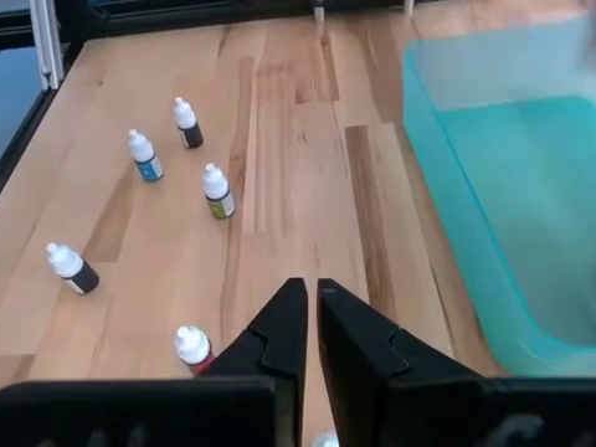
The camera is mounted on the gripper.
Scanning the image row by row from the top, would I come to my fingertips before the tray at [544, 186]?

No.

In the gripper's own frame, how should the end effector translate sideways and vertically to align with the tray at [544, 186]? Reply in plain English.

The in-plane displacement from the gripper axis to the tray at [544, 186] amounts to 19.1 centimeters to the right and 2.3 centimeters down.

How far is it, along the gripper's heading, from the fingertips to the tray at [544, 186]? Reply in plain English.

The gripper's remaining advance to be level with the tray at [544, 186] is 19.7 centimeters.

